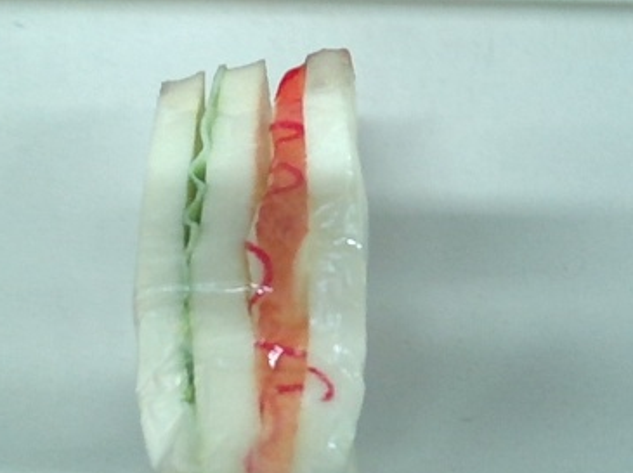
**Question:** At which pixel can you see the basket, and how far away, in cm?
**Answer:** Not visible

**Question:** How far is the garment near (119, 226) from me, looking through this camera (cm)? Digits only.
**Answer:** Not found

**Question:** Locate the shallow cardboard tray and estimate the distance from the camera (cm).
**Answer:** Not in the image

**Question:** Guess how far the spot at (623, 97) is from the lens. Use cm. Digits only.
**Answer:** 26.2

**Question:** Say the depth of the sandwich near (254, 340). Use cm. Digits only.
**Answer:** 11.7

